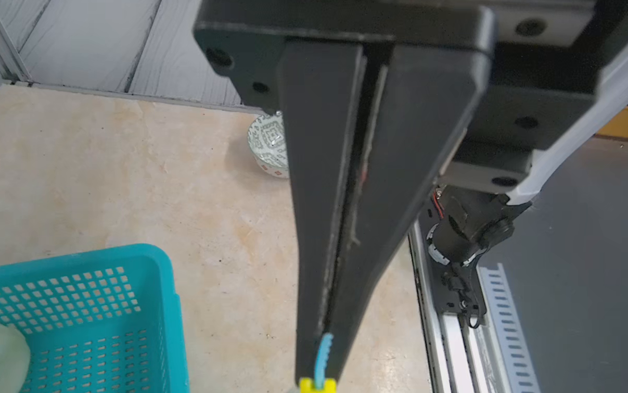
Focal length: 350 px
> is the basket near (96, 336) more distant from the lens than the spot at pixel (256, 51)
yes
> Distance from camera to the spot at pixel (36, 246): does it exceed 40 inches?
no
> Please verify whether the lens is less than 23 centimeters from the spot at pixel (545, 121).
yes
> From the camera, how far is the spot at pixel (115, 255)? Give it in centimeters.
around 32.4 centimeters
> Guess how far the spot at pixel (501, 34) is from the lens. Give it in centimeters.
around 8.6 centimeters
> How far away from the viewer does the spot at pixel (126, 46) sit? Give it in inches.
around 23.5 inches
